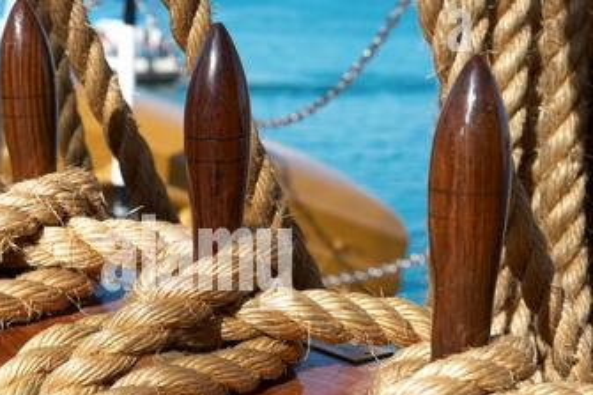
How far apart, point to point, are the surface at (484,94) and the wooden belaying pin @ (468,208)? around 6.1cm
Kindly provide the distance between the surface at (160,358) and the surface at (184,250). around 9.2cm
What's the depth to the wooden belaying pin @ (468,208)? around 97.7cm
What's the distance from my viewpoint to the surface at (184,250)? around 113.9cm
